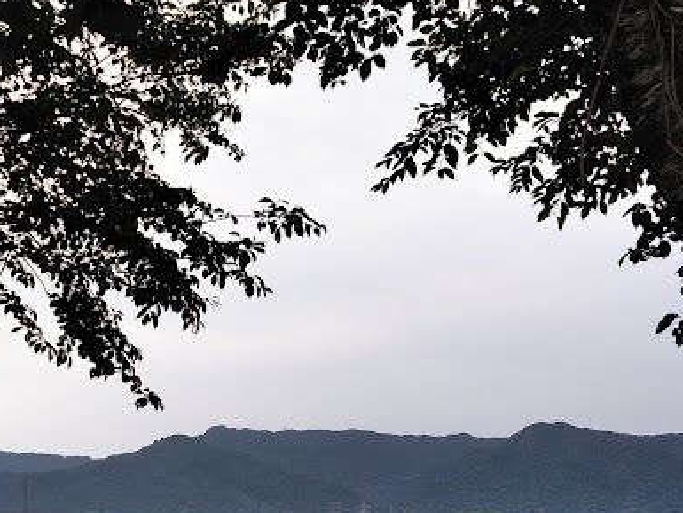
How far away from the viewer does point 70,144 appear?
9.41 m

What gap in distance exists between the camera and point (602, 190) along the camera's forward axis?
338 inches

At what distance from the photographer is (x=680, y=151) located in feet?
9.98

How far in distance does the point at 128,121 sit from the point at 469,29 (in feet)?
12.9

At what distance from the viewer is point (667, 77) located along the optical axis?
3144 millimetres

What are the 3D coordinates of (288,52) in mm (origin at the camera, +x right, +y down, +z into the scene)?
(-454, -1703, 7767)

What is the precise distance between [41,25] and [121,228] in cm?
213

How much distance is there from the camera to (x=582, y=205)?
8.29 m

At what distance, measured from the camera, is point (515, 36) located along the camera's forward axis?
19.0ft

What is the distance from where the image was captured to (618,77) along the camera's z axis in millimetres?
3378

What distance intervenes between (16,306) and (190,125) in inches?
113

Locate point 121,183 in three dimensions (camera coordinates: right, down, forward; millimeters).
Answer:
(-2168, -717, 9010)

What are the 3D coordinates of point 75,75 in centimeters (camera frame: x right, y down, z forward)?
(-286, -194, 976)

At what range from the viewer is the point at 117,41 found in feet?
9.44

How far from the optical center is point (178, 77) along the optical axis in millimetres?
10772

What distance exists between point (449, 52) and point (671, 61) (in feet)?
17.5
